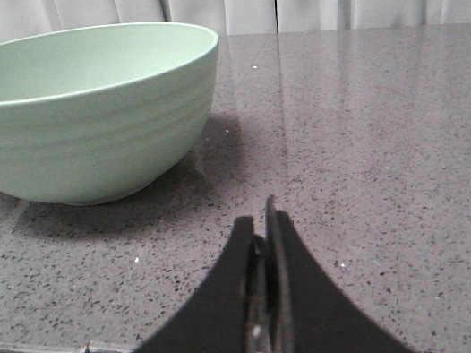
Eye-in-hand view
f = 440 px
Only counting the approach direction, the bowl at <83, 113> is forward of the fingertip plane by 117 mm.
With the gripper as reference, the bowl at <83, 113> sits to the left.
